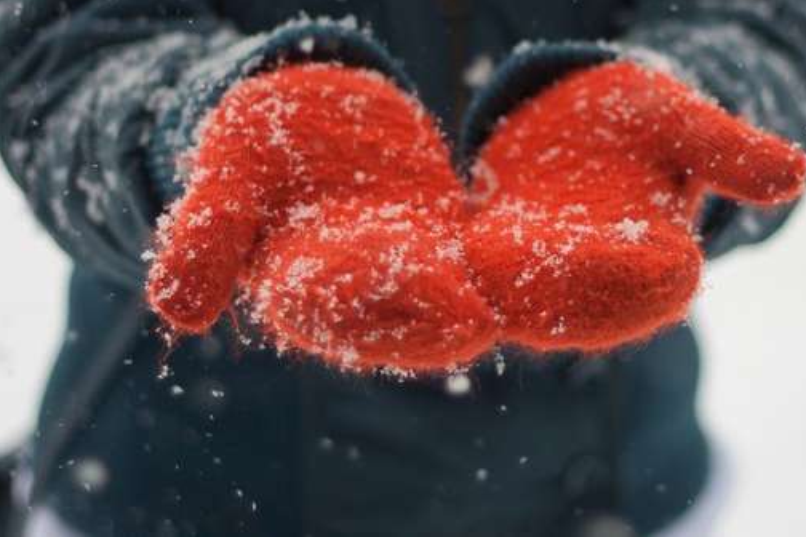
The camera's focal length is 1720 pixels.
The red mitten at x=323, y=224 is how far from the camera? -> ~67.5 centimeters.
i need the depth for pixel x=454, y=64 -> ~88.9 centimeters.
In this photo, does the jacket cuff at x=240, y=67 lie less than 90 centimeters from the point the shot was taken from? (Y/N) -> Y.
At what distance from the camera does the pair of red mittens appear? -> ~67.6 centimeters.
